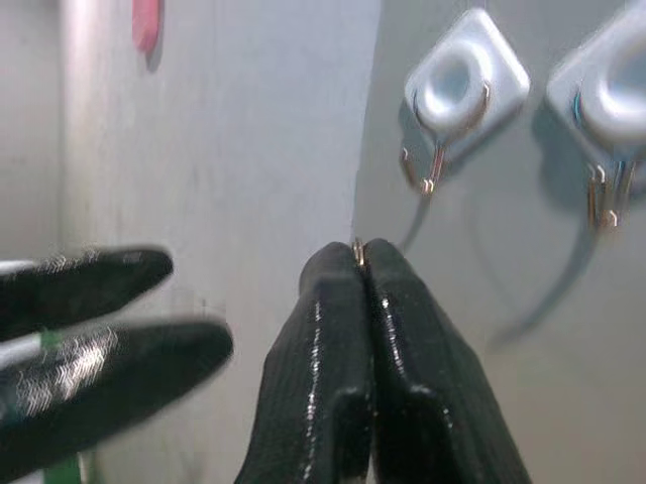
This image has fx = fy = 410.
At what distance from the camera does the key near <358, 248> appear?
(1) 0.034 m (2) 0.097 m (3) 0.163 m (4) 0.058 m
(2) 0.097 m
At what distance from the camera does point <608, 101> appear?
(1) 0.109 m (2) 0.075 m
(1) 0.109 m
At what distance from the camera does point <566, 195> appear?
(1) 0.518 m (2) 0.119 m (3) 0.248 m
(2) 0.119 m
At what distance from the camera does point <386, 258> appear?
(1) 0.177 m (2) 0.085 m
(2) 0.085 m
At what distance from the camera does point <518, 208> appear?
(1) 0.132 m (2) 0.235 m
(1) 0.132 m
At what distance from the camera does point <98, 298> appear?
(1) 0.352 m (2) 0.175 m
(2) 0.175 m
